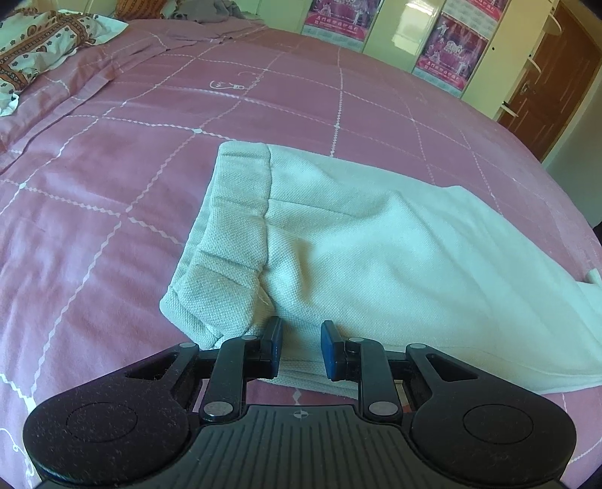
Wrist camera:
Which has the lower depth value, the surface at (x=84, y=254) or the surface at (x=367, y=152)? the surface at (x=84, y=254)
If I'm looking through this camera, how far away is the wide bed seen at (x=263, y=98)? 39.0cm
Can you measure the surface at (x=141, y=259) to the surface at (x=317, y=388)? 13.7cm
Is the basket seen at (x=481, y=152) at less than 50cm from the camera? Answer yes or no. basket not found
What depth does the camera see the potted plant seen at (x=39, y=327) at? not visible
